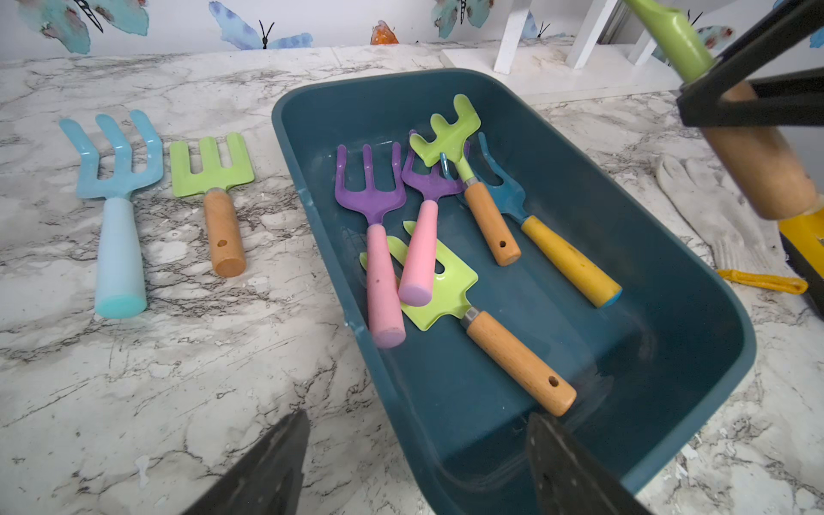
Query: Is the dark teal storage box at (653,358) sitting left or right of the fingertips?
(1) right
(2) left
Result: (1) right
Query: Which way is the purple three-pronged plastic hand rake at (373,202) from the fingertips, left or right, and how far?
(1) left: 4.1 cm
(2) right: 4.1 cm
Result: (1) left: 4.1 cm
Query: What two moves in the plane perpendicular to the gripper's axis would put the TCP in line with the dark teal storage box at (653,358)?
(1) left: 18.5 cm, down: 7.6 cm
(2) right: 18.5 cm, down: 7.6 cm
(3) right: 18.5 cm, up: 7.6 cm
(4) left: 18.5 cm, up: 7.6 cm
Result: (2) right: 18.5 cm, down: 7.6 cm
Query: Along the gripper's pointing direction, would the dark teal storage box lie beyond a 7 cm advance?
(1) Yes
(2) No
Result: (1) Yes
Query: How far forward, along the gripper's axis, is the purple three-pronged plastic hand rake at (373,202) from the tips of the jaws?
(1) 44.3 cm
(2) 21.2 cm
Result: (2) 21.2 cm
